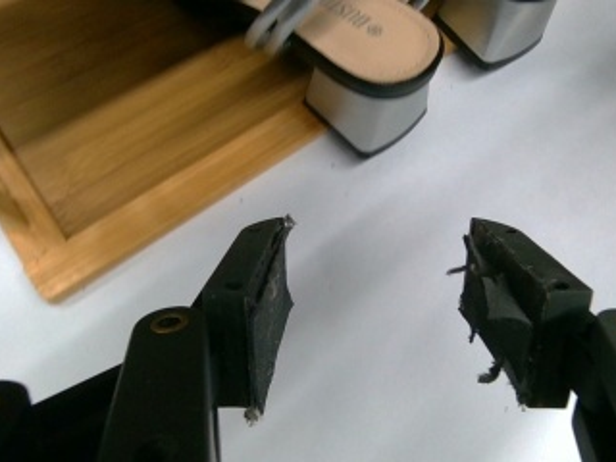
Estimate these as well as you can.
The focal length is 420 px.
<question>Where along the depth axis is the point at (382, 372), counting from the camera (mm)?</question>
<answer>about 192 mm</answer>
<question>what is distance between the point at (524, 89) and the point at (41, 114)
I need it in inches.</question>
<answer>about 10.8 in</answer>
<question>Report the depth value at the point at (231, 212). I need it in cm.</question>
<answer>about 21.7 cm</answer>
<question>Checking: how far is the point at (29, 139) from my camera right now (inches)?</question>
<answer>about 8.9 in</answer>
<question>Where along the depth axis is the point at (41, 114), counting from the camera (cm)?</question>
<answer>about 23.0 cm</answer>
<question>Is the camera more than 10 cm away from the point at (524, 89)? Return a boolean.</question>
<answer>true</answer>
